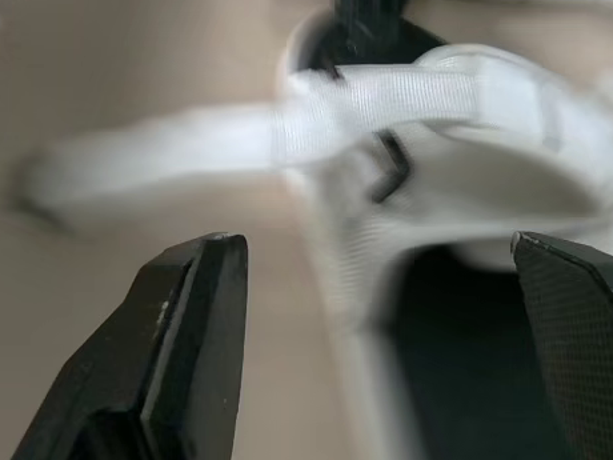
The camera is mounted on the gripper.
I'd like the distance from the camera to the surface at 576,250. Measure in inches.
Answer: 3in
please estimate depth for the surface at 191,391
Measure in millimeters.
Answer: 62mm
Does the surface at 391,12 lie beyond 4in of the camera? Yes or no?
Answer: Yes
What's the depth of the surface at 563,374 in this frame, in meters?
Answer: 0.08m
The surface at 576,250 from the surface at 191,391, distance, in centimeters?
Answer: 6cm
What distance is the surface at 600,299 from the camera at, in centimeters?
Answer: 7cm
